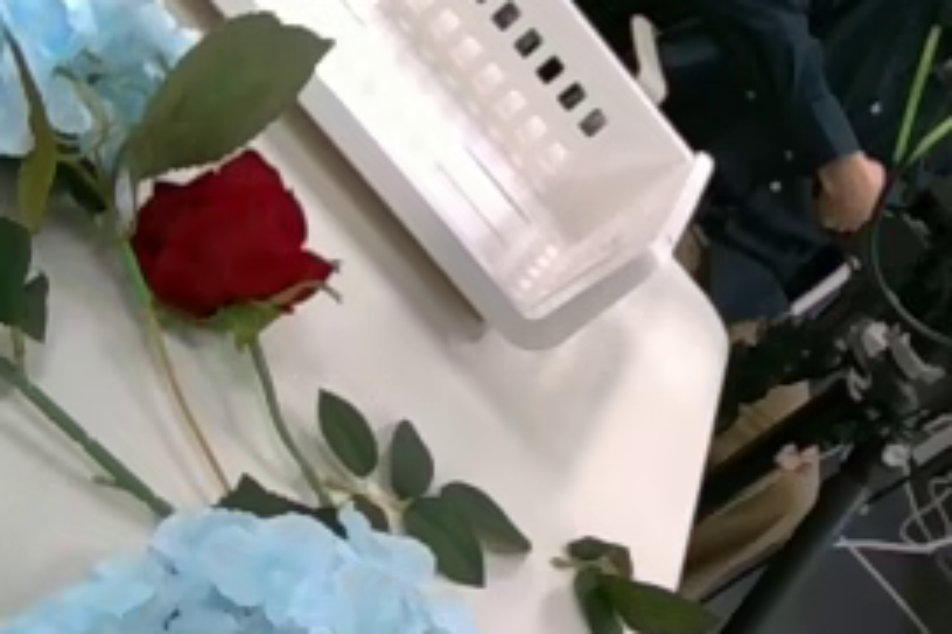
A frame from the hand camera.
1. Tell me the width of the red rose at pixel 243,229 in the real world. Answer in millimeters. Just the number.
72
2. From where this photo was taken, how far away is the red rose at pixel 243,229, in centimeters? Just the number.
59.2
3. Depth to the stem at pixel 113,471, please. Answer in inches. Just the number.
20.5
